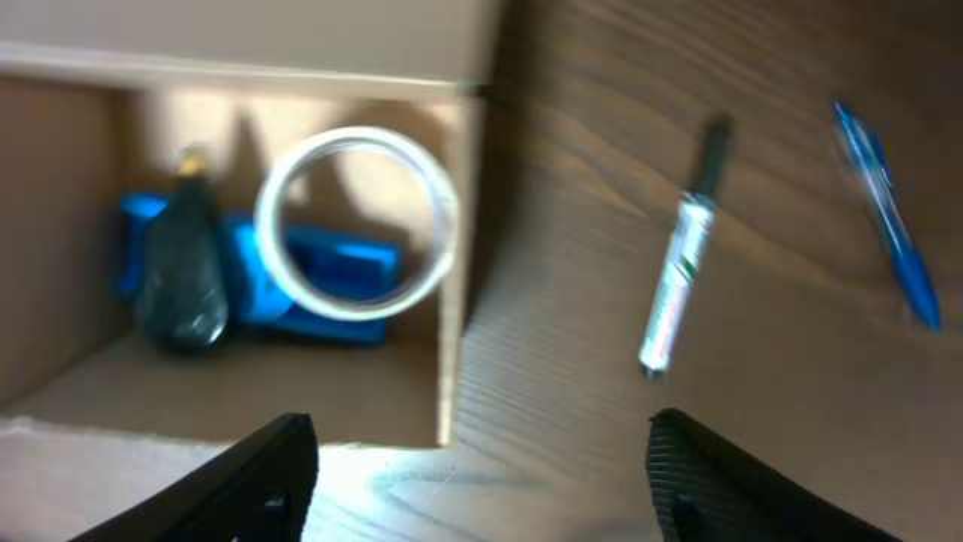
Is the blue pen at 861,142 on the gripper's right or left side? right
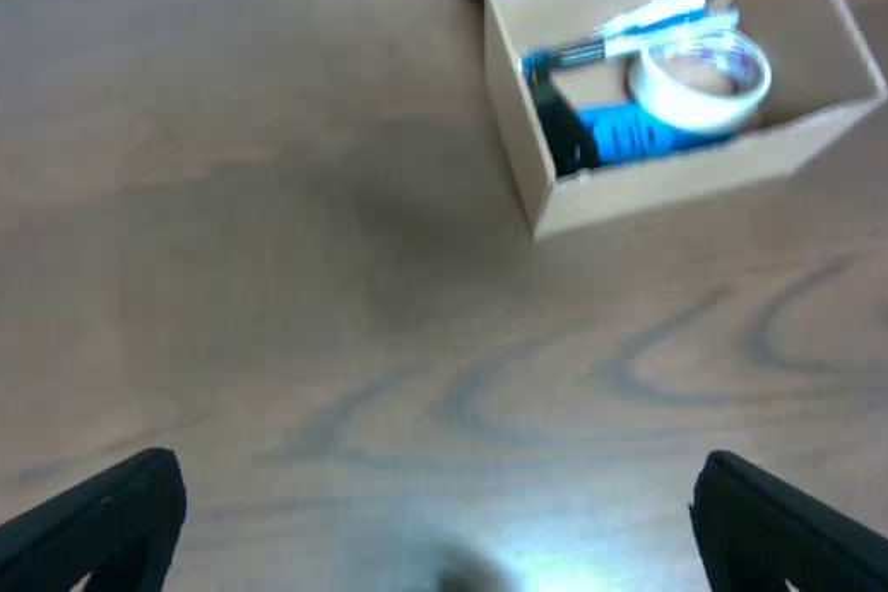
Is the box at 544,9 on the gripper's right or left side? right
